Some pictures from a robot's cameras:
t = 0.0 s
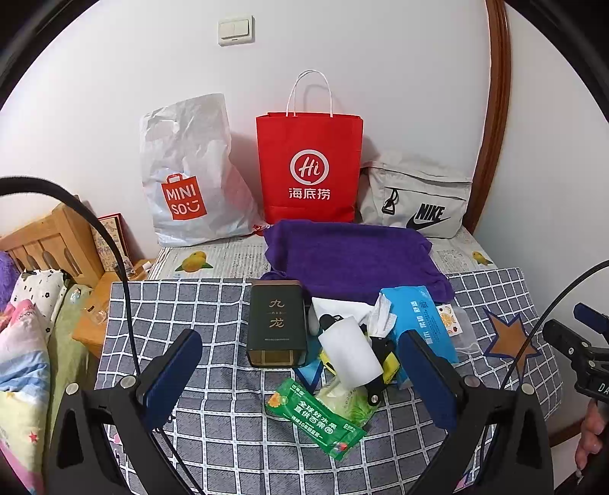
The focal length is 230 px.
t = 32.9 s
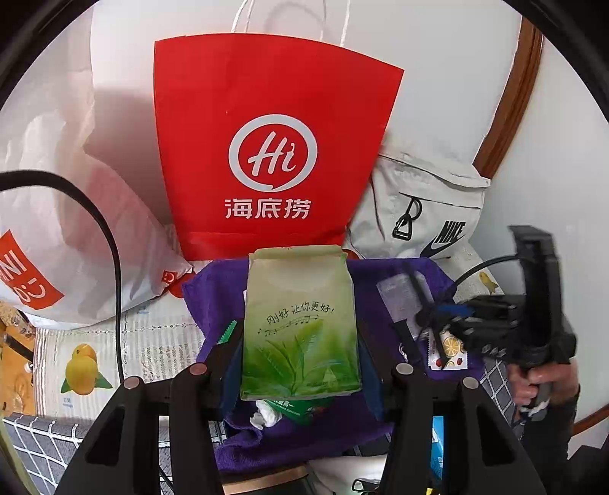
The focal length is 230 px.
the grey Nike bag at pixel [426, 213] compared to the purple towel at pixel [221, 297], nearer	The purple towel
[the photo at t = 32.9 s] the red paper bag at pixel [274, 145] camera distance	19.7 cm
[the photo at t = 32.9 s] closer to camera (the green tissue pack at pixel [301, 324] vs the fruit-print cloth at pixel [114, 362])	The green tissue pack
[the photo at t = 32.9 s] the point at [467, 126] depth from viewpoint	39.3 cm
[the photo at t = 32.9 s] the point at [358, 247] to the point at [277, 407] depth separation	18.5 cm
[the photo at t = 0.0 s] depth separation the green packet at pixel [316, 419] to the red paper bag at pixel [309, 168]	24.2 cm
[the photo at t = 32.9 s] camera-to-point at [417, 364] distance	25.5 cm
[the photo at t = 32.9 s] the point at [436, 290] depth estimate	32.1 cm
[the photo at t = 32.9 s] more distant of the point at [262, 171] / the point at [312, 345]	The point at [262, 171]
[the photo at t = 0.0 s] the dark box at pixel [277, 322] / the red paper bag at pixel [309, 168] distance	34.7 cm
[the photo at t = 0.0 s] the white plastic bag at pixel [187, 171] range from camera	38.6 cm
